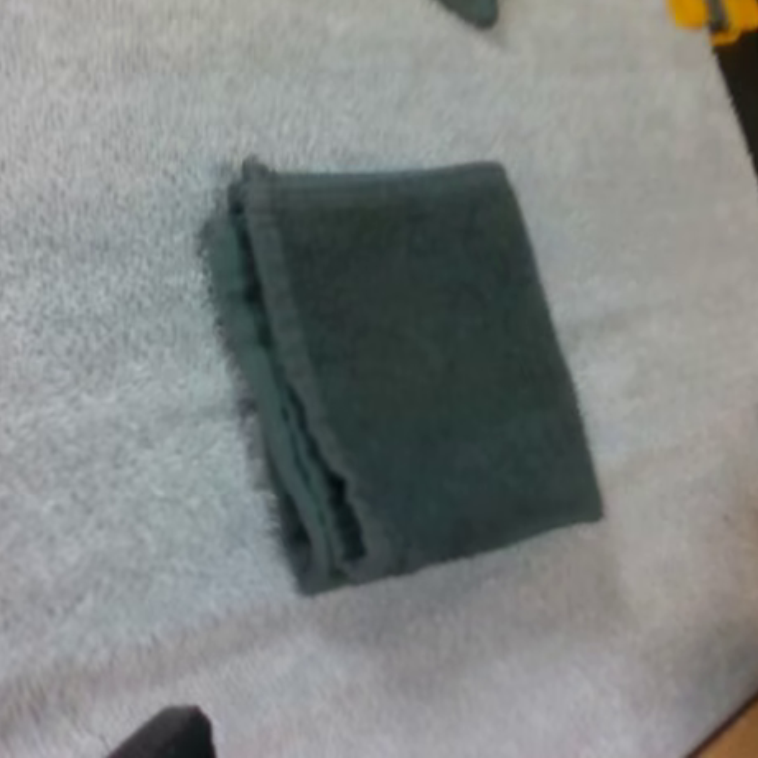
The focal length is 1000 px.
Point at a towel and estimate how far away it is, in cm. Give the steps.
Location: (389, 333)
Edge pixels: (345, 176), (454, 557)
Span in pixels = √((454 - 345)² + (557 - 176)²) = 396 px
True span ≈ 12.9 cm
Depth = focal length × true span / span in pixels = 1000 × 12.9 / 396 = 32.6 cm
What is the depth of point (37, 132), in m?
0.252
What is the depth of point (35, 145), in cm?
25.1
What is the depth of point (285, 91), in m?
0.312
